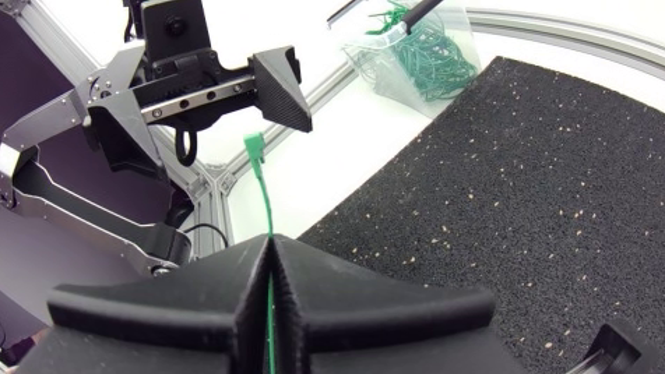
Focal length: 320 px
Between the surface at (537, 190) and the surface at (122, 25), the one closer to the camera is the surface at (537, 190).
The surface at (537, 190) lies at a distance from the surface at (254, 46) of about 26 in.
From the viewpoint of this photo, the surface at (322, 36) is 29 in away.
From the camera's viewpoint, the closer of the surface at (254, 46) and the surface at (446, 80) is the surface at (446, 80).
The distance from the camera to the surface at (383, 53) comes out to 17 in.
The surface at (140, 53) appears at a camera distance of 9 in.
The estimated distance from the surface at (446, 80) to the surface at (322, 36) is 16 in.
